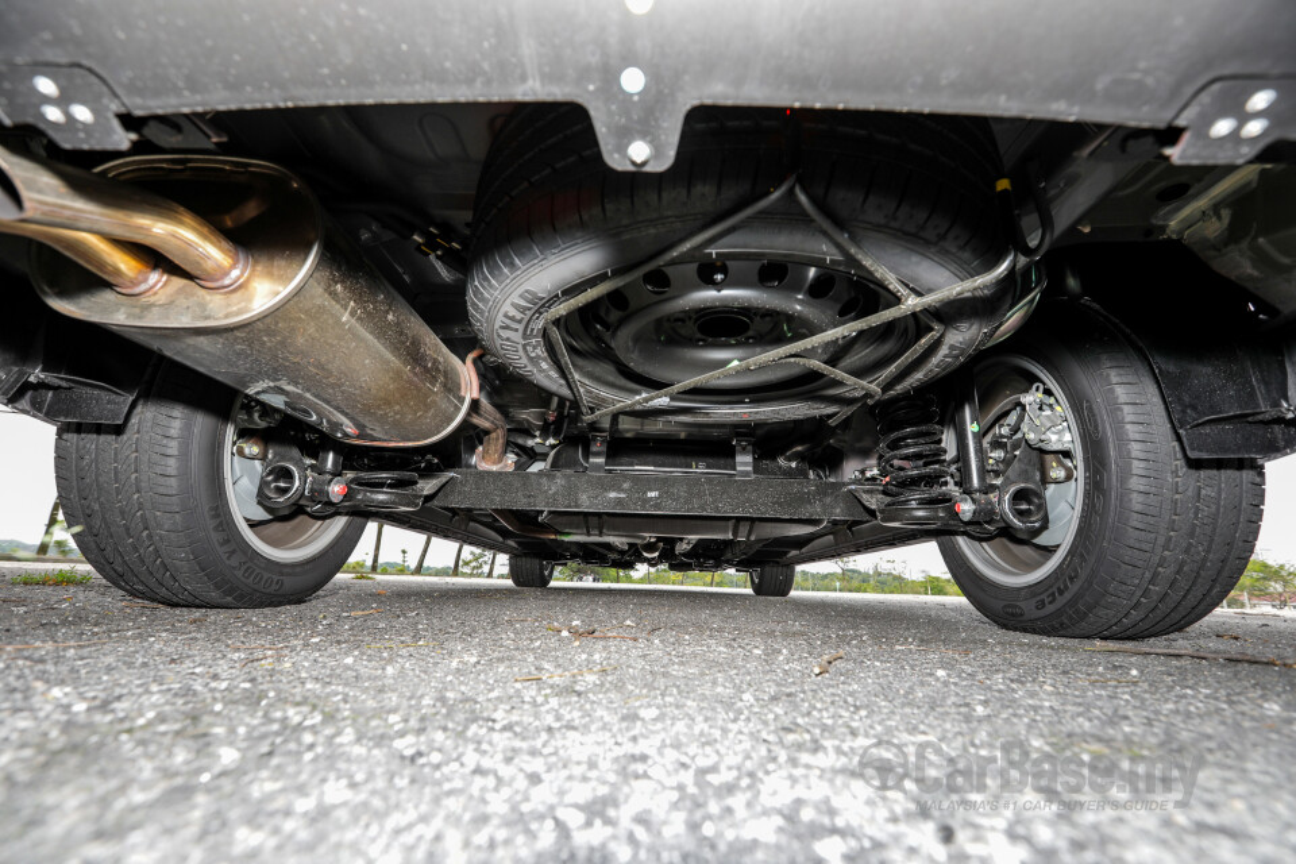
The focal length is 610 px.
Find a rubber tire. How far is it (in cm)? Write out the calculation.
Position in the image: (706, 182)
Endpoints: (475, 235), (994, 203)
Size in pixels = sqrt((994 - 475)**2 + (235 - 203)**2) = 520 px
Actual size ~ 56.8 cm
Depth = focal length * actual size / size in pixels = 610 * 56.8 / 520 = 66.6 cm
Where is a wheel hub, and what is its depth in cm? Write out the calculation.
Position in the image: (735, 323)
Endpoints: (573, 334), (905, 326)
Size in pixels = sqrt((905 - 573)**2 + (334 - 326)**2) = 332 px
Actual size ~ 49.2 cm
Depth = focal length * actual size / size in pixels = 610 * 49.2 / 332 = 90.4 cm
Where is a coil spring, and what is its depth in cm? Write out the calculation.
Position in the image: (913, 452)
Endpoints: (906, 396), (920, 506)
Size in pixels = sqrt((920 - 906)**2 + (506 - 396)**2) = 111 px
Actual size ~ 20.0 cm
Depth = focal length * actual size / size in pixels = 610 * 20.0 / 111 = 109.9 cm
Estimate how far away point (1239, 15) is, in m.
0.452
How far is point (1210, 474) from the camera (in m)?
0.885
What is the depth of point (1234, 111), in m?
0.489
